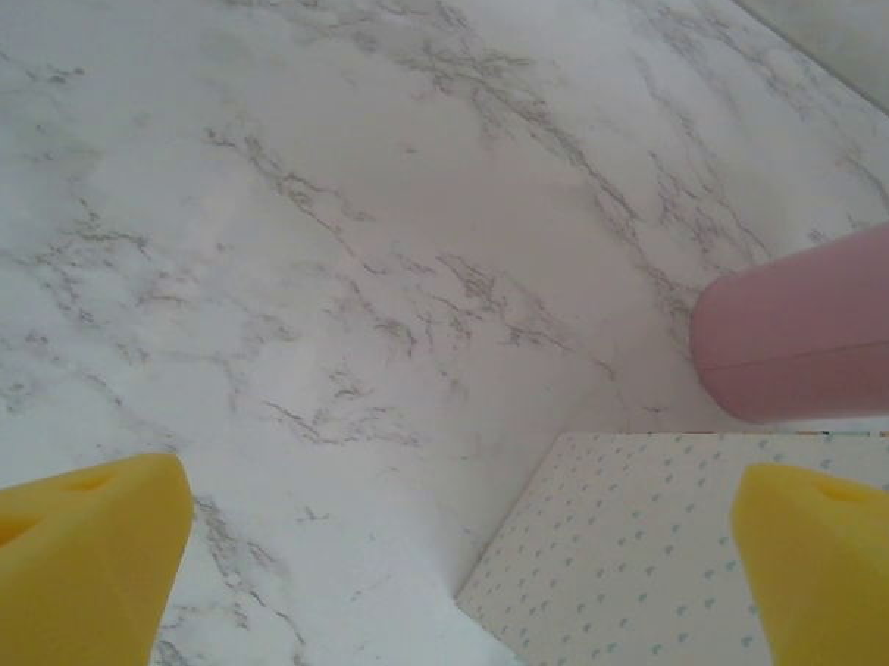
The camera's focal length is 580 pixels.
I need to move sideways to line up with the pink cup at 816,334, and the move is 0.186 m to the right.
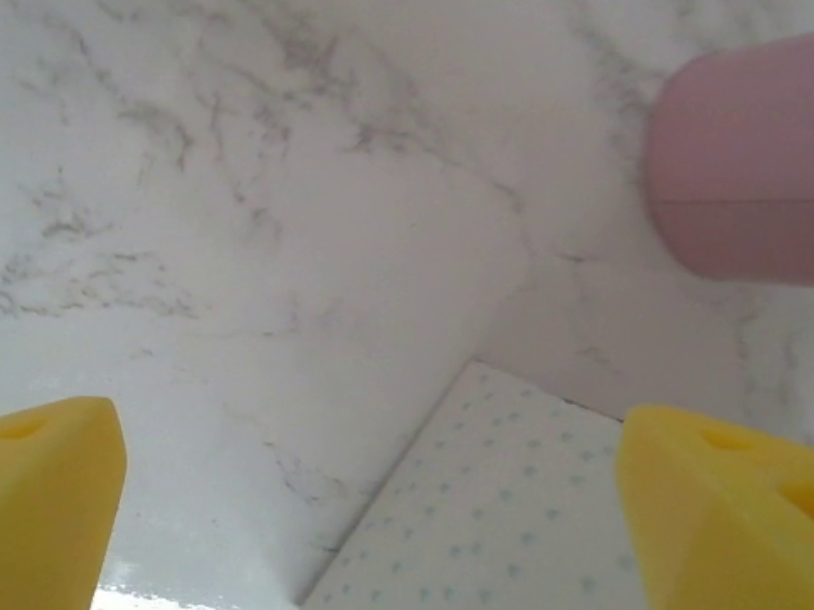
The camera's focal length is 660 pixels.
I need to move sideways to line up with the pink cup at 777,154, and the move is 0.143 m to the right.
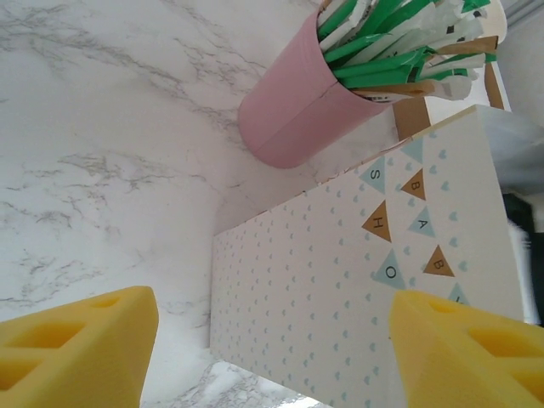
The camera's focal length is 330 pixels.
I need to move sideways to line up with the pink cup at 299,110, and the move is 0.020 m to the right.
